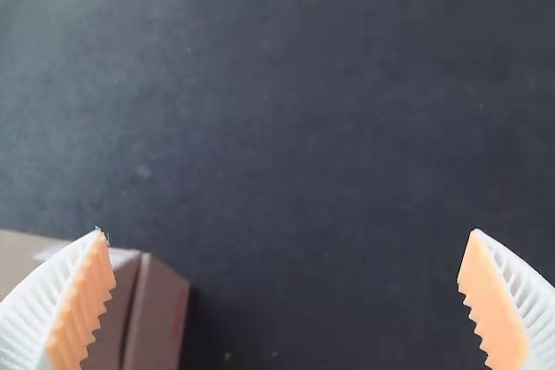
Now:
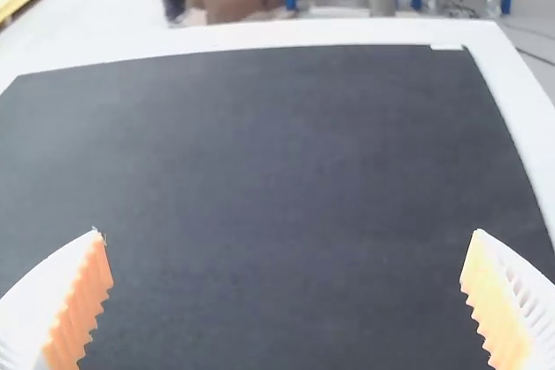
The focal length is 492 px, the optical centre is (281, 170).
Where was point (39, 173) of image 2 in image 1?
[74, 29]
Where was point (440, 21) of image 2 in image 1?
out of view
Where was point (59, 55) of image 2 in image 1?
out of view
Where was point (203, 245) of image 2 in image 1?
[266, 86]
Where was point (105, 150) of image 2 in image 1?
out of view
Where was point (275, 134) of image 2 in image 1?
out of view
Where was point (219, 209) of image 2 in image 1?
[279, 43]
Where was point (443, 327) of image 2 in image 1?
[524, 182]
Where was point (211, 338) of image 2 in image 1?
[286, 195]
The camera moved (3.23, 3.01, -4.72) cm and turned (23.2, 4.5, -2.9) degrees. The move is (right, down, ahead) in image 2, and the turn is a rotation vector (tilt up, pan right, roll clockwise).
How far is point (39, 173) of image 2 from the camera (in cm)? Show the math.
Same point in image 1: (74, 29)
Lens distortion: too large to triangulate
Depth ≈ 66.9 cm
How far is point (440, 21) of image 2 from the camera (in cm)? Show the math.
Same point in image 1: out of view, so can't triangulate
Depth ≈ 100.7 cm
